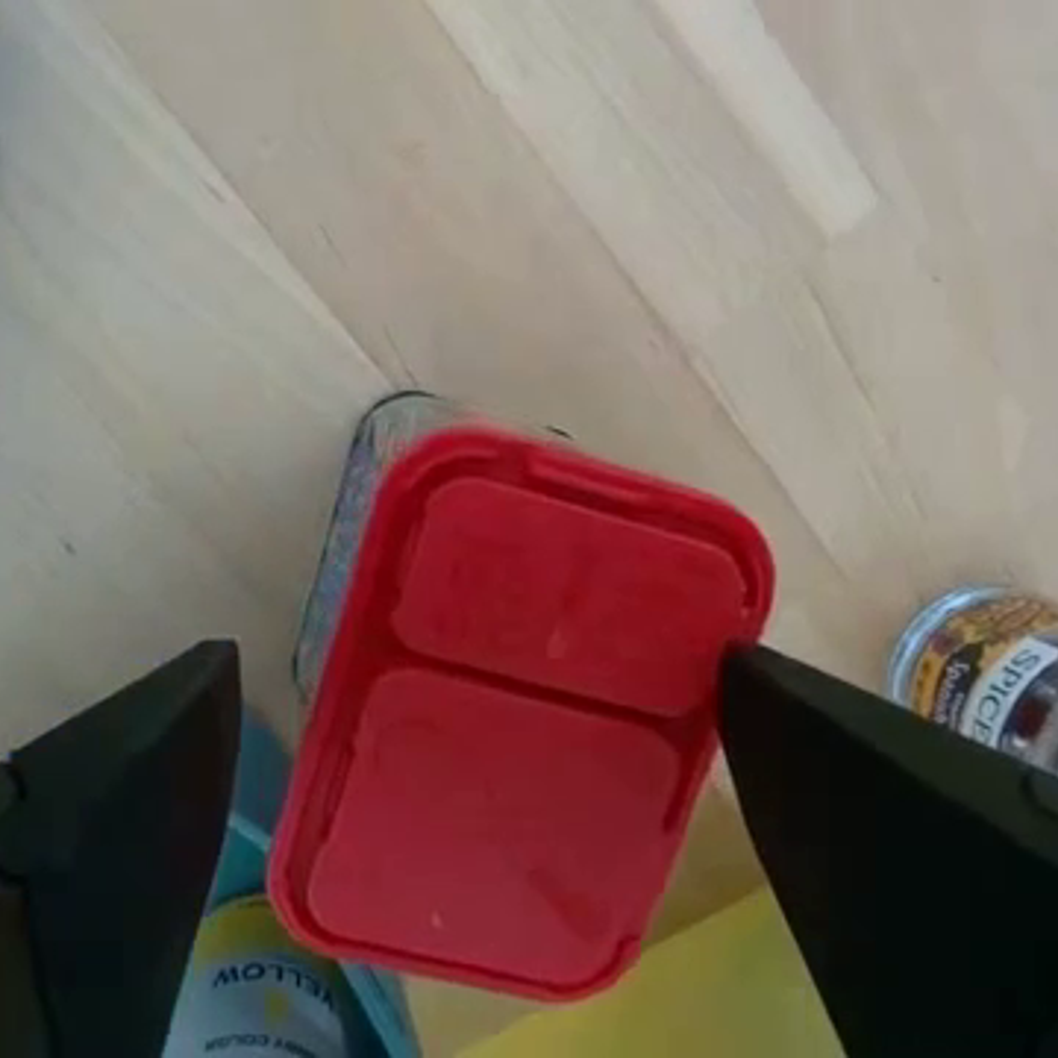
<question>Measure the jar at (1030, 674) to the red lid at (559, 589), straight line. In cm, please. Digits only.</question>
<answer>11</answer>
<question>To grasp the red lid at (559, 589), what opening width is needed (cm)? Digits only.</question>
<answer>5</answer>
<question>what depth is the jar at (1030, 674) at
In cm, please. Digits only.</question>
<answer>16</answer>
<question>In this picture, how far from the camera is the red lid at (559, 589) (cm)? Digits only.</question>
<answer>11</answer>
